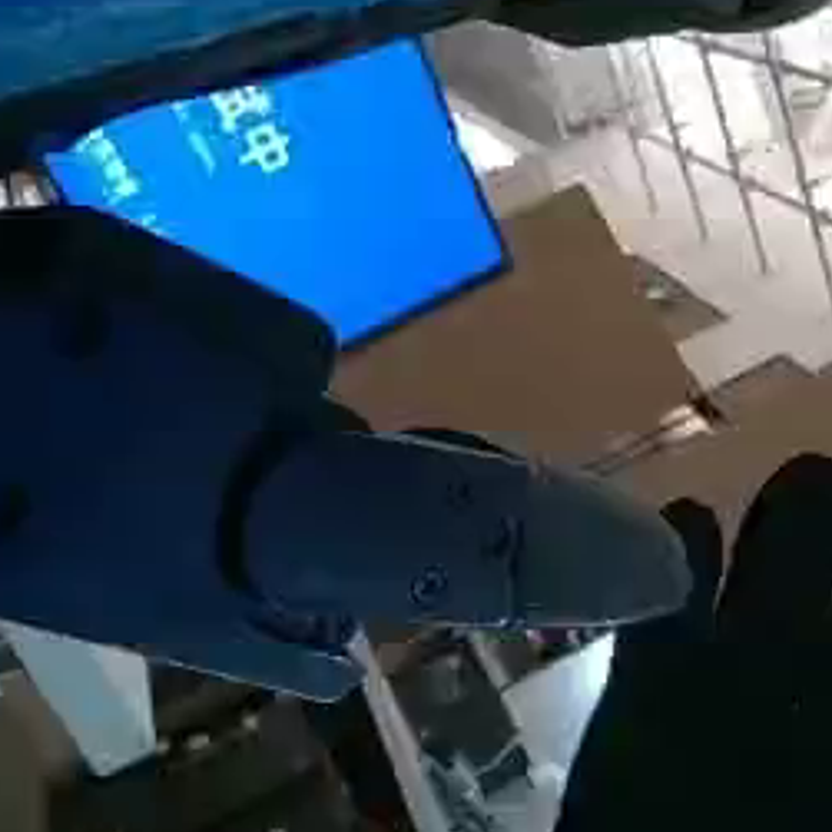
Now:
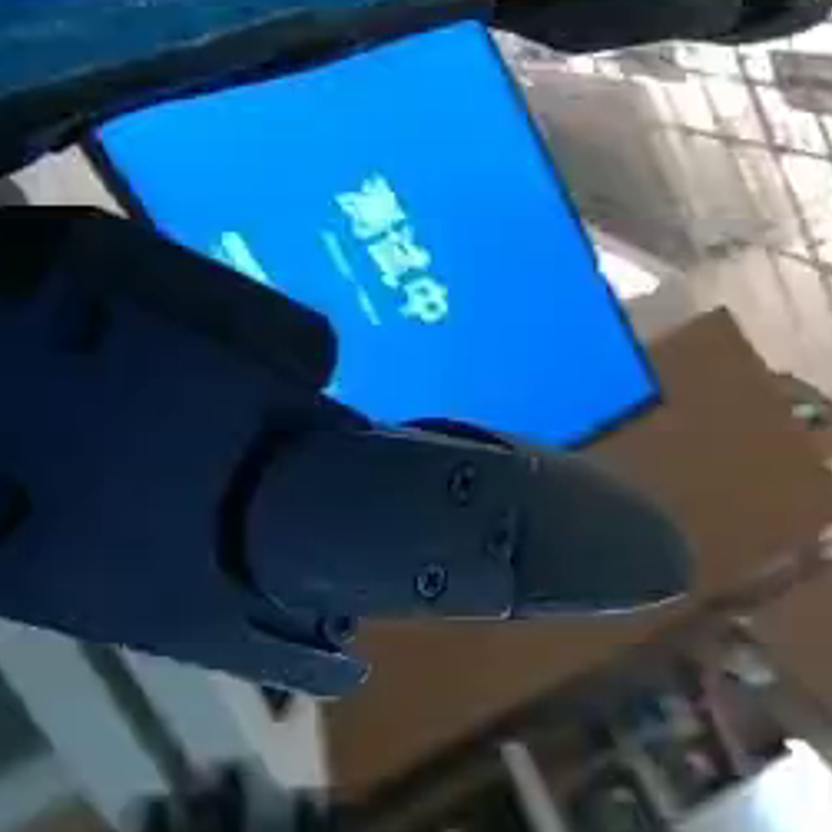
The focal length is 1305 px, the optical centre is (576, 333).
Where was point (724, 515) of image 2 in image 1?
[570, 393]
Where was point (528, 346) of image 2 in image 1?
[377, 207]
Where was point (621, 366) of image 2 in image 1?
[474, 239]
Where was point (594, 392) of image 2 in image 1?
[443, 261]
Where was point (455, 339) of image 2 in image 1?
[299, 195]
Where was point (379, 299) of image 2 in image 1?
[219, 148]
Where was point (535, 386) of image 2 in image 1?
[382, 249]
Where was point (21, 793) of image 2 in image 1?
out of view
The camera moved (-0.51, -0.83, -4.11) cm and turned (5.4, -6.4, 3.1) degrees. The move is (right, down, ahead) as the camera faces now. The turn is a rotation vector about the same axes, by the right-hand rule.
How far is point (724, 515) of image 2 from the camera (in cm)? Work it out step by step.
Match in image 1: (570, 393)
Lens distortion: small
With the camera's turn undone = (570, 393) rotated by (-5.4, 6.4, -3.1) degrees = (724, 514)
Disparity in y = 514 - 515 = -1 px, too small to triangulate
Estimated depth ≈ 387.4 cm
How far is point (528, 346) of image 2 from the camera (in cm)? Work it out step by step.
Match in image 1: (377, 207)
Lens distortion: small
With the camera's turn undone = (377, 207) rotated by (-5.4, 6.4, -3.1) degrees = (522, 338)
Disparity in y = 338 - 346 = -8 px, too small to triangulate
Estimated depth ≈ 135.0 cm
